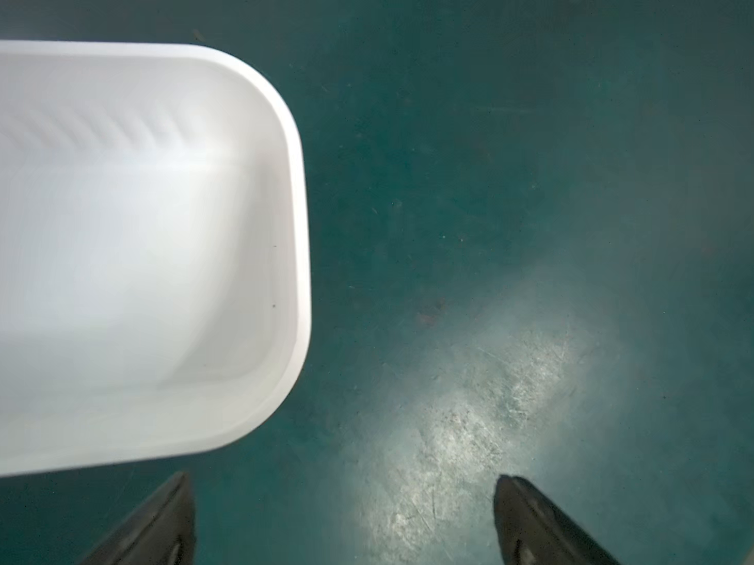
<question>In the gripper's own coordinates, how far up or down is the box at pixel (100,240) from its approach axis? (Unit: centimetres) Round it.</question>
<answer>up: 3 cm</answer>
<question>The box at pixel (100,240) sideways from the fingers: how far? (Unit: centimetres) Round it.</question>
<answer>left: 14 cm</answer>
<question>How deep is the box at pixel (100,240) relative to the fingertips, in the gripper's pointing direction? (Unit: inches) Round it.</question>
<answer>5 in</answer>
